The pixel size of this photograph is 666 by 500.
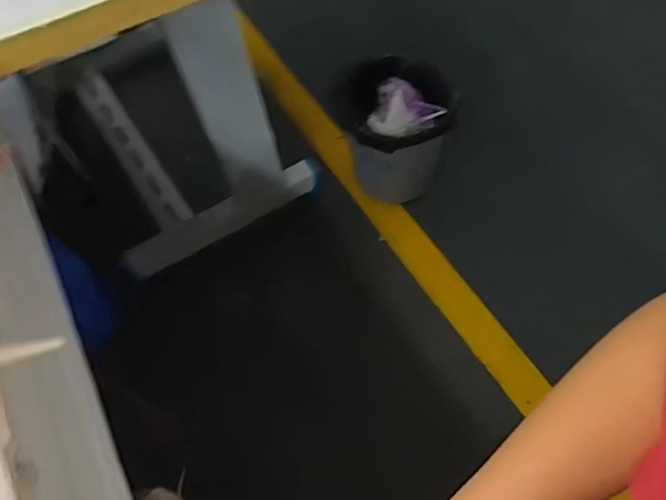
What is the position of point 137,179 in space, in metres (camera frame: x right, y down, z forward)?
(-0.523, -0.190, 1.507)

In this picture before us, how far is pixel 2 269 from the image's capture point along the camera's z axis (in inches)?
19.92

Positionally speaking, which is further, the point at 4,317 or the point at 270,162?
the point at 270,162

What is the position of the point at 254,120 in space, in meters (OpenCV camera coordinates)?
(-0.159, -0.270, 1.135)

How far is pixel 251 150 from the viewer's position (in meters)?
1.187

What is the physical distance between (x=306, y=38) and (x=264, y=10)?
0.581 feet

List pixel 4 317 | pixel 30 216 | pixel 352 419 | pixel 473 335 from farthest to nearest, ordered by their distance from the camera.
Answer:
pixel 352 419
pixel 473 335
pixel 30 216
pixel 4 317

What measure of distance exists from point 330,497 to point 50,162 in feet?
3.177

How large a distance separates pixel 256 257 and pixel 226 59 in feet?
1.813

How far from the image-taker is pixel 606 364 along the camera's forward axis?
0.271 m

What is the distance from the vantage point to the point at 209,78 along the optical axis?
3.344 ft

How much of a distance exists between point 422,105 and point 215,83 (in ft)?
1.699

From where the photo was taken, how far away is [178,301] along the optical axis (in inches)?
54.11

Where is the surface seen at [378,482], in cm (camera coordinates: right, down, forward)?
(11.5, 57.3, 127.5)

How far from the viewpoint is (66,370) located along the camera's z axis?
0.506 metres

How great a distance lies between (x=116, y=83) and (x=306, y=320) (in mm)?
999

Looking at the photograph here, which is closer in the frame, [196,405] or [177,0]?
[177,0]

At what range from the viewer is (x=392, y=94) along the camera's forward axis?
1.262 m

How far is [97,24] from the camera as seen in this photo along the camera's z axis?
2.045 ft

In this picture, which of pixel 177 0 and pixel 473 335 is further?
pixel 473 335

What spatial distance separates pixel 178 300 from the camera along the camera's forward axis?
1.375m

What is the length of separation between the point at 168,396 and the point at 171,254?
350mm

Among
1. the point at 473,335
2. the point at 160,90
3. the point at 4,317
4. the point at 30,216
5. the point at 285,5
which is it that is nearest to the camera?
the point at 4,317
